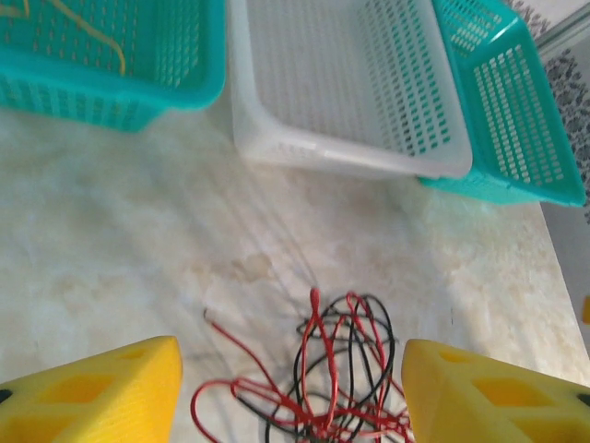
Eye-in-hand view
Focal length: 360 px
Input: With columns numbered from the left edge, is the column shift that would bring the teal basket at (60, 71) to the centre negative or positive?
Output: positive
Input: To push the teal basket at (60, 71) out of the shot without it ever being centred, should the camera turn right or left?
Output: right
